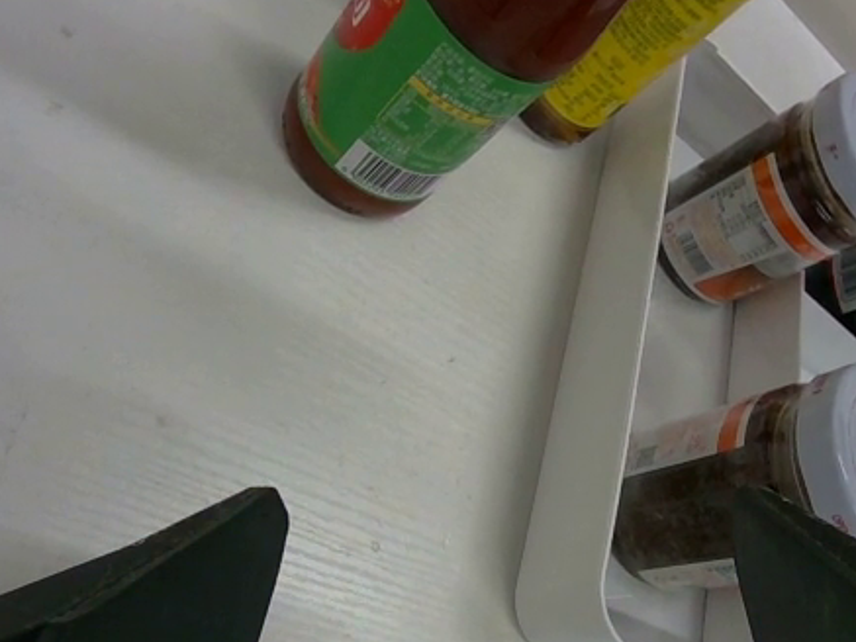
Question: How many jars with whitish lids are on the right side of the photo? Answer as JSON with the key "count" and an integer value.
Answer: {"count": 2}

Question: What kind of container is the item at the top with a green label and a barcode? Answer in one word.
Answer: Bottle

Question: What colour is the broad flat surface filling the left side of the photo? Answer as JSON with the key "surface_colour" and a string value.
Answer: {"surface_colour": "white"}

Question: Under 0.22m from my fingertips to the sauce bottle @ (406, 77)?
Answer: yes

